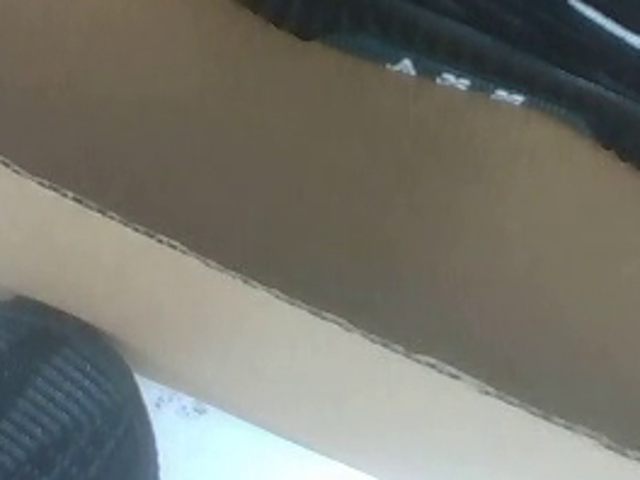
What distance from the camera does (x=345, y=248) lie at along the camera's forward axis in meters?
0.366

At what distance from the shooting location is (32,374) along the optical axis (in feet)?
0.993

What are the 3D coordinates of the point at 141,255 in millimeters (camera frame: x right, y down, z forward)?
(-30, 3, 245)

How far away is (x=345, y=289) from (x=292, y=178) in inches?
1.23

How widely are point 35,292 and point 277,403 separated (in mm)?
57

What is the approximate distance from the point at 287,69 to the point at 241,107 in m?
0.016

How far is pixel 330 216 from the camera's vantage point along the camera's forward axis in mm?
366

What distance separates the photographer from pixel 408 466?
0.321 metres

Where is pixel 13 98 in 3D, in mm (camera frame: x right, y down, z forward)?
(-75, -35, 357)

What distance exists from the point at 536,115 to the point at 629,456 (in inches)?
6.26

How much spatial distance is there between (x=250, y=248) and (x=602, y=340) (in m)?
0.093

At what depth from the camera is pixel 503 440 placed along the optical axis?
263mm

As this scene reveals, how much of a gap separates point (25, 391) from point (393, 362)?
3.71 inches

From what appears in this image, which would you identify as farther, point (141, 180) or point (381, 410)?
point (141, 180)

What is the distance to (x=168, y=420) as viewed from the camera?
0.345 meters

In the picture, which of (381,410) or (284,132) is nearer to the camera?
(381,410)

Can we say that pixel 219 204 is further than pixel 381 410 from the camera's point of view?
Yes

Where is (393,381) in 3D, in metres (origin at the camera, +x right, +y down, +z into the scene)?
(0.013, 0.025, 0.255)

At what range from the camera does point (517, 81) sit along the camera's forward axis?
1.202 ft

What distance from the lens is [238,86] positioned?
14.53 inches

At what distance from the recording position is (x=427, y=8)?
0.354 meters
